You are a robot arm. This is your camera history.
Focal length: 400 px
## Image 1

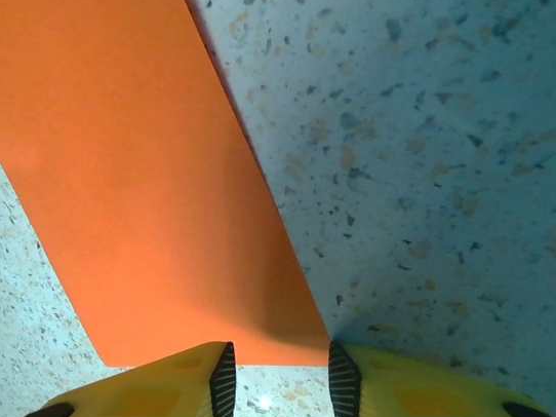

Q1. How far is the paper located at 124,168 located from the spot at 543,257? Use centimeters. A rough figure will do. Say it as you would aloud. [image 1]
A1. Nine centimetres

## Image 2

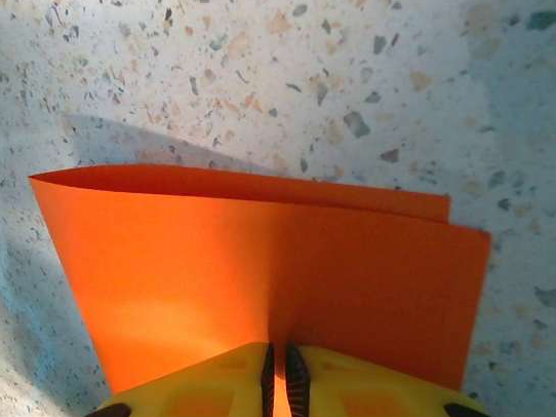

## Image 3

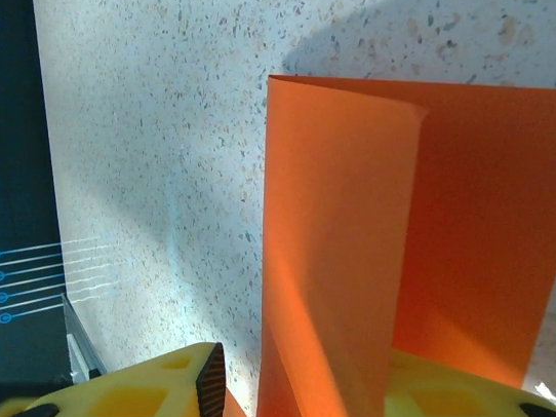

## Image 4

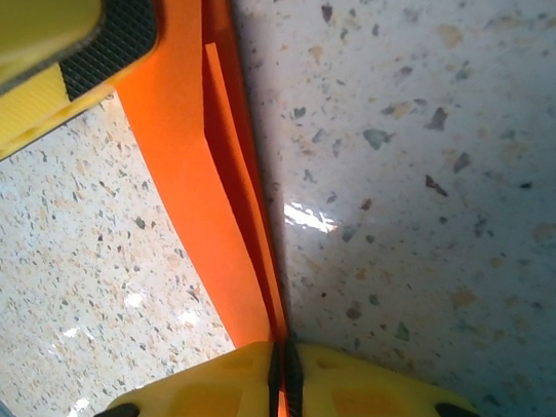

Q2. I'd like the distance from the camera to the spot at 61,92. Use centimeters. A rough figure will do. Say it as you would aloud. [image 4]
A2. Eight centimetres

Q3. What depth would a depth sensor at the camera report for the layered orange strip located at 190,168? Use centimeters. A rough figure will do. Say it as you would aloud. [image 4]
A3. Nine centimetres

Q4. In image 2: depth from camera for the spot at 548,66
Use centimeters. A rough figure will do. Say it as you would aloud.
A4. Five centimetres

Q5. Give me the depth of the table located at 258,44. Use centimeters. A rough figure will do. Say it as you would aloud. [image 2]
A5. Seven centimetres

